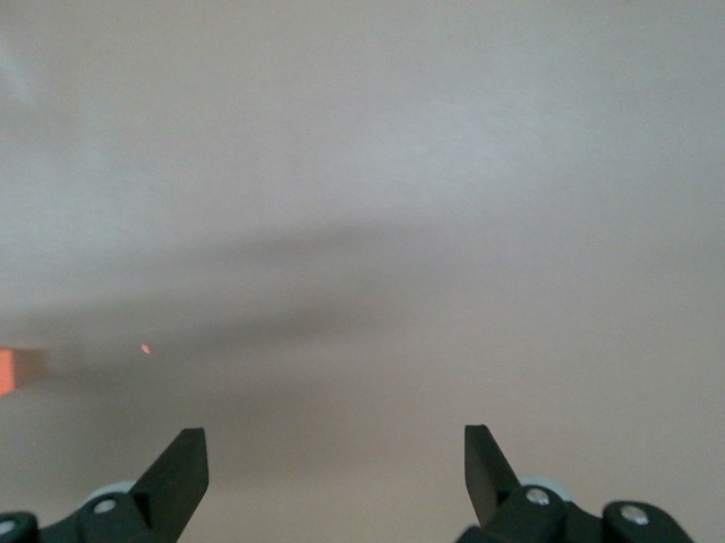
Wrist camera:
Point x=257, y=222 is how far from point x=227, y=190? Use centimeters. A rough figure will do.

approx 5 cm

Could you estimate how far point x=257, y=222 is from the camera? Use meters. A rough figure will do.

Looks like 0.56 m.

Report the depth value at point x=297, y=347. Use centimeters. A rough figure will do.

59 cm.

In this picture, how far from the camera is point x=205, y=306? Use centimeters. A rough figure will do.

58 cm.

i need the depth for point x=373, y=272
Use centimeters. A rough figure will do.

It's 56 cm away.

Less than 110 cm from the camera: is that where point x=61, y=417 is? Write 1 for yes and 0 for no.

1

